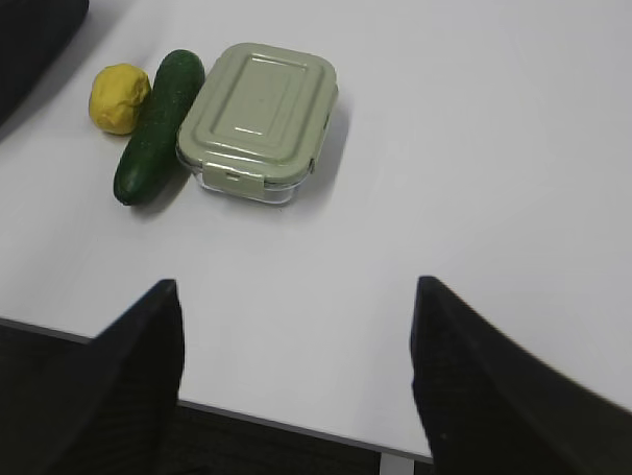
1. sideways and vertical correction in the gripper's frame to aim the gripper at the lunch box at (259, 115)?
Left by 22 millimeters; down by 25 millimeters
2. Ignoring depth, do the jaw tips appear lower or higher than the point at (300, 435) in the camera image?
Higher
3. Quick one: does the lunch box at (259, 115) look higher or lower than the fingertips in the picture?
Higher
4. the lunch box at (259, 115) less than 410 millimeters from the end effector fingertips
Yes
